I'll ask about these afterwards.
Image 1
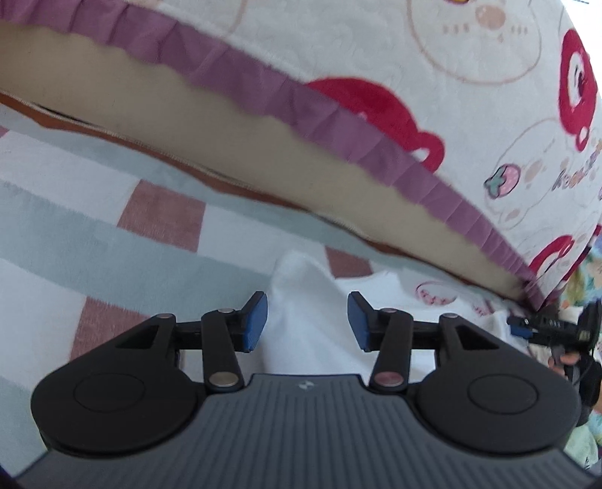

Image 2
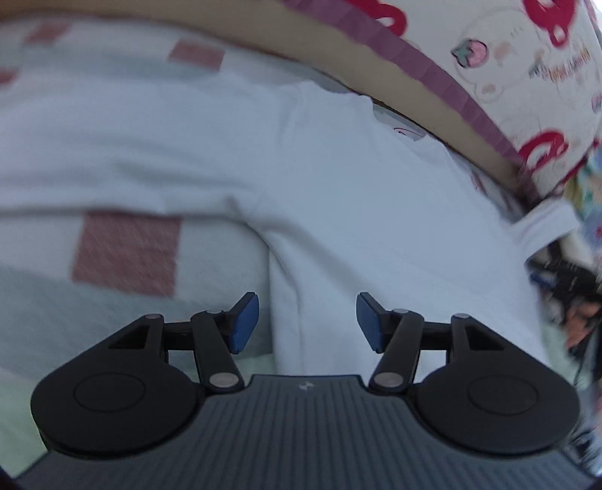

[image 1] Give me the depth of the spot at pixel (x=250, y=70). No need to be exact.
216 millimeters
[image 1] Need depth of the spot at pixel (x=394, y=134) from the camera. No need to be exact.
280 millimeters
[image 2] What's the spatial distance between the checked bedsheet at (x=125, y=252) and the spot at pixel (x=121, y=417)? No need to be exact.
142 millimeters
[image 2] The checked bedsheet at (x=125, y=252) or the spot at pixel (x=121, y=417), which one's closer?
The spot at pixel (x=121, y=417)
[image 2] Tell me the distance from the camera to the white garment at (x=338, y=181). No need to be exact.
280 millimeters
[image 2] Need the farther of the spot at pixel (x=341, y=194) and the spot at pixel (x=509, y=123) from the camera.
The spot at pixel (x=509, y=123)
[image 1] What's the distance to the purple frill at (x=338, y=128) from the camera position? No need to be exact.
266 millimeters
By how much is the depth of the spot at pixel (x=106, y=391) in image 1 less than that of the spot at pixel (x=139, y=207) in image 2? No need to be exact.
129 millimeters
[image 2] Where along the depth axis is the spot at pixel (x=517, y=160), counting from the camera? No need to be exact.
576 millimeters
